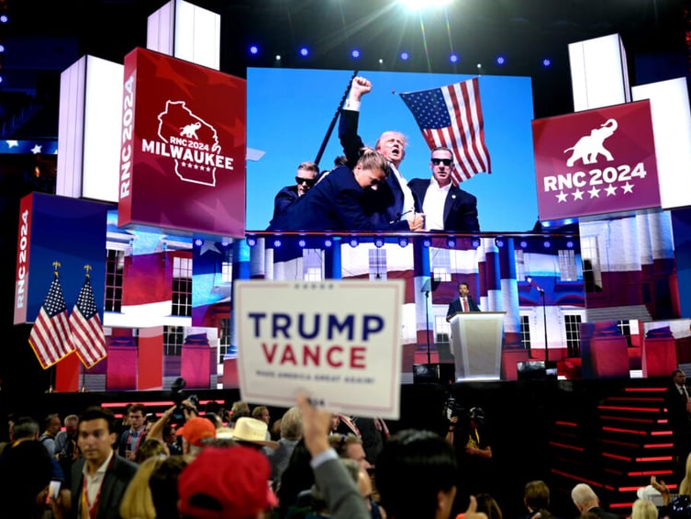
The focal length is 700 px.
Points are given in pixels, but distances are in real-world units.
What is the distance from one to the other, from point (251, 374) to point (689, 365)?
15.0m

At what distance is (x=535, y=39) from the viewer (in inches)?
780

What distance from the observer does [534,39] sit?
1980 centimetres

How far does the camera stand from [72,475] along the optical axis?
14.3ft

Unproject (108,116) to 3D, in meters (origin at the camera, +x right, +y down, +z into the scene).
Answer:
(-5.33, -3.22, 15.89)

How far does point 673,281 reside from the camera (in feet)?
54.4

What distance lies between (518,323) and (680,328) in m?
4.58

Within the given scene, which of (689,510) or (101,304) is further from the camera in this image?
(101,304)

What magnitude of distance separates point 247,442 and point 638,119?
1476 centimetres

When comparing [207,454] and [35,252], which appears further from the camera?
[35,252]

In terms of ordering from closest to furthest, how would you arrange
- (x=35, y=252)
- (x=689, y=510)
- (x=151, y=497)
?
(x=151, y=497)
(x=689, y=510)
(x=35, y=252)

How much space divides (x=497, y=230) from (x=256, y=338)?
17.1 metres

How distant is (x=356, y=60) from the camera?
19326mm

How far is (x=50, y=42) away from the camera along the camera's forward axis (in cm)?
1961

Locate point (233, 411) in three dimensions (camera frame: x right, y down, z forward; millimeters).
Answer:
(-1202, 1626, 7568)

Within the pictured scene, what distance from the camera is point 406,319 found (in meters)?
19.6

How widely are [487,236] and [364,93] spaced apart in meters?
5.13

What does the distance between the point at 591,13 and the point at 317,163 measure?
8.76m

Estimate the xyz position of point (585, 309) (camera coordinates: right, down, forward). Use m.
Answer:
(6.53, 1.35, 19.10)

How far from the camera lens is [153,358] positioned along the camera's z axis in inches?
583

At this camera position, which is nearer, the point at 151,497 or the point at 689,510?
the point at 151,497

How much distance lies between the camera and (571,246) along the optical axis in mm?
19914

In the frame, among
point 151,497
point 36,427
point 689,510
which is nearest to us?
point 151,497
